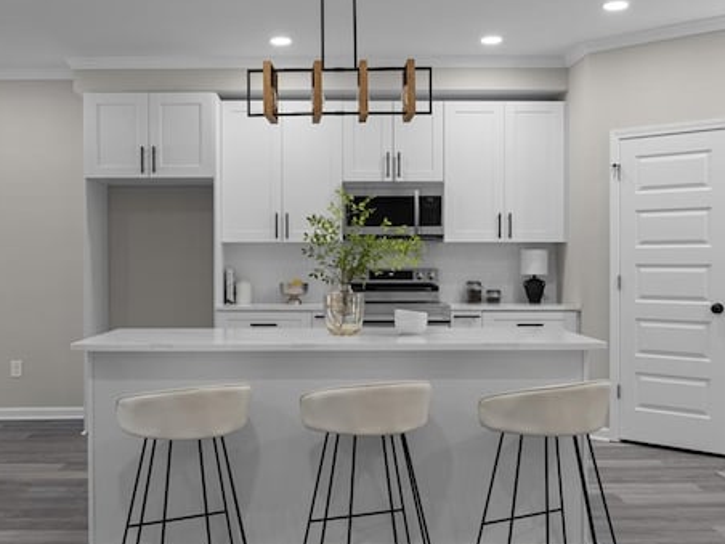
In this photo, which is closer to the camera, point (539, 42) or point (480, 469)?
point (480, 469)

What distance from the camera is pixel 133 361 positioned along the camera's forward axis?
3.20m

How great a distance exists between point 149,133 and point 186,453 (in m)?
2.99

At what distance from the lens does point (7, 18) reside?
15.3 feet

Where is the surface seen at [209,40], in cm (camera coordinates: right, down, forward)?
(-105, -158, 515)

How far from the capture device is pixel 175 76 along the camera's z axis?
556cm

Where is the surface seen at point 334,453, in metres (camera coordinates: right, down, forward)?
(-0.11, 0.70, 2.95)

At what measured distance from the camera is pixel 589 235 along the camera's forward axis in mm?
5361

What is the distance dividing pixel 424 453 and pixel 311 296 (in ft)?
9.49

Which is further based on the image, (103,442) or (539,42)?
(539,42)

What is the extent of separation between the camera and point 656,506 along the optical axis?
12.7 ft

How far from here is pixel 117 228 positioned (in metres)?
5.99

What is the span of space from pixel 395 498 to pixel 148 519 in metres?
1.06

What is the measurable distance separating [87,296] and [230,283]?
1043 mm

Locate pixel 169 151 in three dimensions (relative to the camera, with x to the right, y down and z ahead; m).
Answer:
(-1.42, -0.88, 5.51)

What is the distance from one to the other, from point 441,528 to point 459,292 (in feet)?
9.67

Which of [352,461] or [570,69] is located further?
[570,69]

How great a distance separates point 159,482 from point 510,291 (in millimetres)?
3564

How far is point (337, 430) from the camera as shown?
9.30 feet

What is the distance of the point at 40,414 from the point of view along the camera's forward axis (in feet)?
19.2

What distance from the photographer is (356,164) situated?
18.6 ft
